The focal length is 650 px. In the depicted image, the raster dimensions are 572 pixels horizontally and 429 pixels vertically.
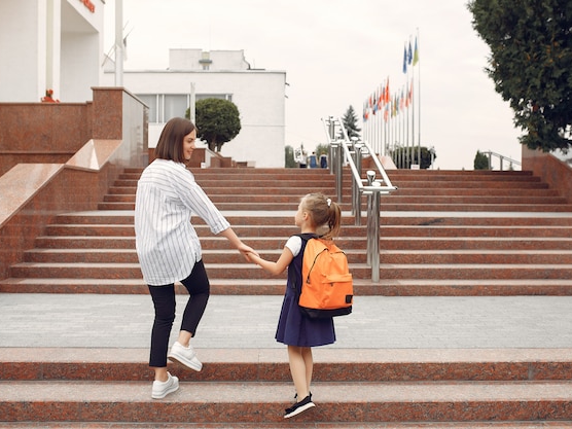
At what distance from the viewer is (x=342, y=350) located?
4829mm

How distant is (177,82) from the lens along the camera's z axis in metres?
34.5

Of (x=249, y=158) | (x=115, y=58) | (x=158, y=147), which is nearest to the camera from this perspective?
(x=158, y=147)

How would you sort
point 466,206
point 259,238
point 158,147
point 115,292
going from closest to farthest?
1. point 158,147
2. point 115,292
3. point 259,238
4. point 466,206

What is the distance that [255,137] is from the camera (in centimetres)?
3470

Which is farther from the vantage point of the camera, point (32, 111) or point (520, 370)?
point (32, 111)

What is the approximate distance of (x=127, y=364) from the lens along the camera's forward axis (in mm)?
4488

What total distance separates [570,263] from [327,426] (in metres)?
5.45

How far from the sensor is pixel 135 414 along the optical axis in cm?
409

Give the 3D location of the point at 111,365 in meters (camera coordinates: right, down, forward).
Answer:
(-1.20, 1.04, 4.48)

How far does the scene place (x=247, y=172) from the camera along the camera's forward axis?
1313cm

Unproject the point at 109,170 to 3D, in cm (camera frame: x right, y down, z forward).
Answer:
(-315, -79, 1165)

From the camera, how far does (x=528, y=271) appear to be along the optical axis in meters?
7.86

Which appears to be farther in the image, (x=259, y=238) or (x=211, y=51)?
(x=211, y=51)

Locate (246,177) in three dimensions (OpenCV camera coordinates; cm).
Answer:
(-79, -74, 1297)

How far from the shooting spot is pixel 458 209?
37.8 feet

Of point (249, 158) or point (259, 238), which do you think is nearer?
point (259, 238)

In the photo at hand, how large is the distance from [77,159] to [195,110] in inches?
581

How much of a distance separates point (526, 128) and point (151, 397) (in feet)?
35.0

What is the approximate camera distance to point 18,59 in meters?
17.6

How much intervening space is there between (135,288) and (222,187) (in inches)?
197

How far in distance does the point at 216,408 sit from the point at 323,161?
1962cm

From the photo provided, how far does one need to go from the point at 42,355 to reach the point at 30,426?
2.20 ft
